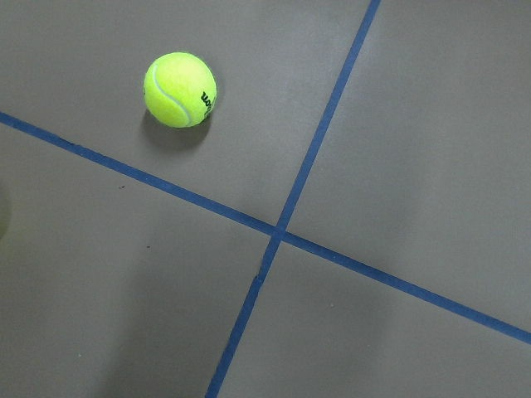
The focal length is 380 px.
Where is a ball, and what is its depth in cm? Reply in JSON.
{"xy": [179, 83], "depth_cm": 33.0}
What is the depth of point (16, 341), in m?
0.342
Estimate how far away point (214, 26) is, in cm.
41.1
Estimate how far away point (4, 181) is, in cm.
37.0
